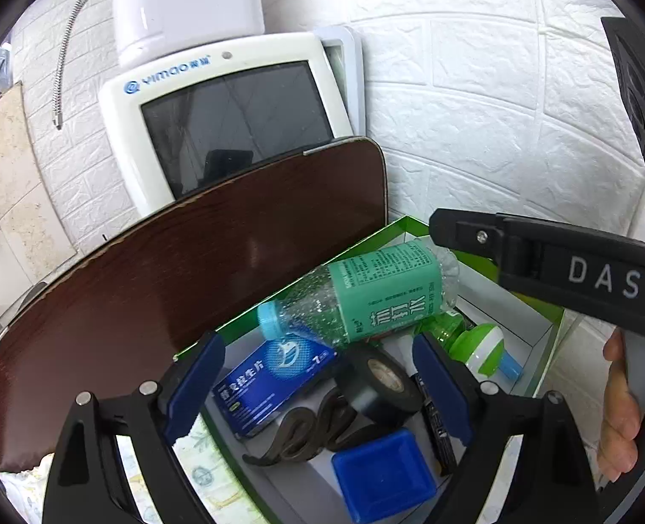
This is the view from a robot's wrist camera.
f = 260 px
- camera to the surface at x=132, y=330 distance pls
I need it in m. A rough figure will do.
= 0.15
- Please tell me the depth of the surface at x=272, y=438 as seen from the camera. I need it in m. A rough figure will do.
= 0.17
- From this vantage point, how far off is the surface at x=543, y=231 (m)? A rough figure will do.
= 0.06
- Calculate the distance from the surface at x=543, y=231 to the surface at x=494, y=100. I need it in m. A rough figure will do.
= 0.17
